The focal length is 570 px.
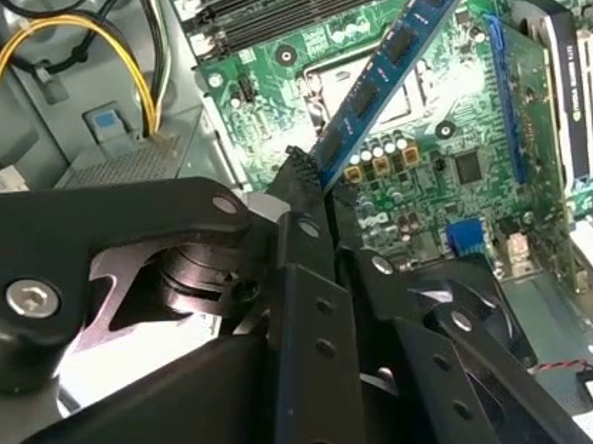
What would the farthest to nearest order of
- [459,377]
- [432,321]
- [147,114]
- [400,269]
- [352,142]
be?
1. [400,269]
2. [147,114]
3. [352,142]
4. [432,321]
5. [459,377]

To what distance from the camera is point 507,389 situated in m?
0.103

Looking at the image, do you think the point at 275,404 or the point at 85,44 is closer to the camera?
the point at 275,404

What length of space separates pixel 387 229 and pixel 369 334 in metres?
0.282

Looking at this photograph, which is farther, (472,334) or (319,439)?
(472,334)

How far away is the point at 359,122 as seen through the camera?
16.3 centimetres

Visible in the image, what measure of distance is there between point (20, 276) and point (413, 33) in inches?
4.76

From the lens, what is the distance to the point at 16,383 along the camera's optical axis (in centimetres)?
6.9

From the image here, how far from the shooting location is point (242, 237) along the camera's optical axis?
112 millimetres

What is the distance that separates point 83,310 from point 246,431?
0.088ft

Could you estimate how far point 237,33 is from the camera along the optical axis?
1.018 feet

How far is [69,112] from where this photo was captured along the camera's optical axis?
0.346 metres

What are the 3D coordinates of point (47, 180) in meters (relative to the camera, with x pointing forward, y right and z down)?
(0.330, -0.148, -0.025)

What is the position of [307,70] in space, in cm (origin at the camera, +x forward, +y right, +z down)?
(32.3, 0.6, -8.6)

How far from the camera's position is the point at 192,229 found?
0.334 ft

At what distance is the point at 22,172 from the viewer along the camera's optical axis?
11.80 inches

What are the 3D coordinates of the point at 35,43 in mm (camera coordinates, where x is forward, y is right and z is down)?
(324, -152, -104)

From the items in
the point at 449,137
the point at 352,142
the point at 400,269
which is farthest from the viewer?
the point at 400,269

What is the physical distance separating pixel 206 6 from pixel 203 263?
225 millimetres

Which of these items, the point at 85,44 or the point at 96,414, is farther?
the point at 85,44

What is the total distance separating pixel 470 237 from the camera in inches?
14.73

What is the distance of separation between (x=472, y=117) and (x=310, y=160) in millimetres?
205

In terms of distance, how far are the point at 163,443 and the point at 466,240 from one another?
0.335 meters
